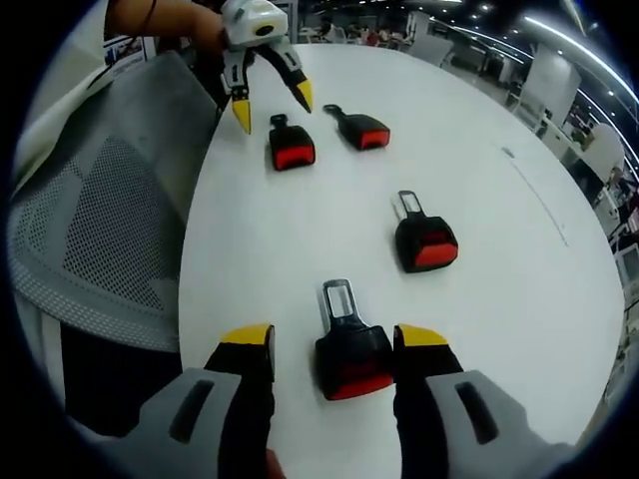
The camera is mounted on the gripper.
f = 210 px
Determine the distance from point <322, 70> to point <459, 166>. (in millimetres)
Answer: about 518 mm
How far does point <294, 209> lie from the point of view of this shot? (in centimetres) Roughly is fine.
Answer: about 22 cm
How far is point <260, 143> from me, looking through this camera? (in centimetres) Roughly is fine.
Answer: about 29 cm
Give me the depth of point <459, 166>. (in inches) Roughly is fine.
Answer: about 12 in
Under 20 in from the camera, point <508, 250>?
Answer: yes
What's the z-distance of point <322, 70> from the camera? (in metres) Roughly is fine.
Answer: about 0.51 m
